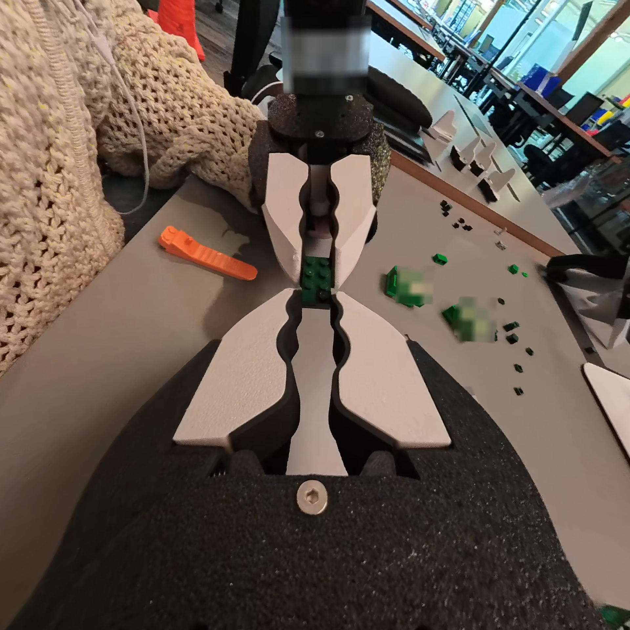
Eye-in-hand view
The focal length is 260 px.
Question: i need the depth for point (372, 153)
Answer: roughly 6.8 inches

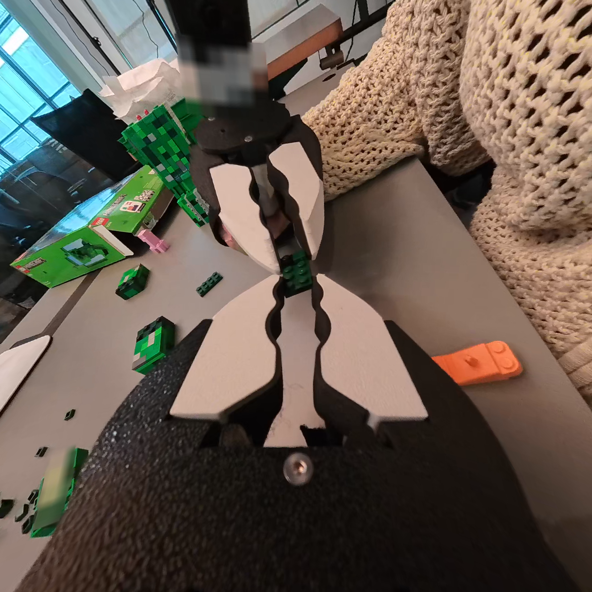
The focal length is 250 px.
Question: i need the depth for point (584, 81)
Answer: roughly 3.8 inches

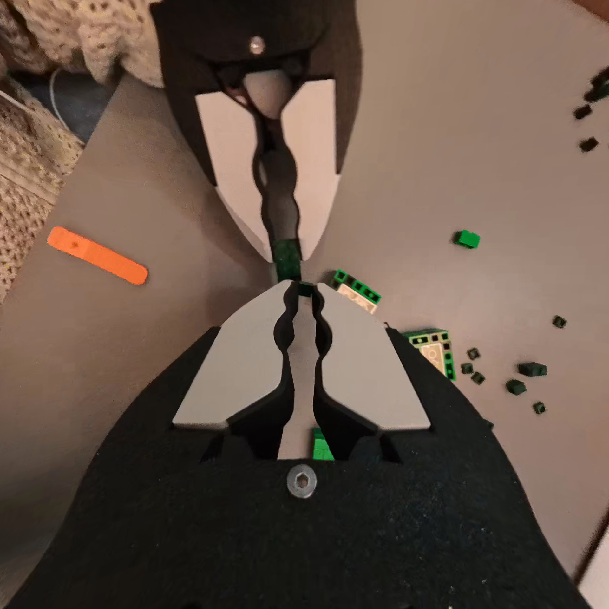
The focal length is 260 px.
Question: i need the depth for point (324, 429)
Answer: roughly 3.0 inches

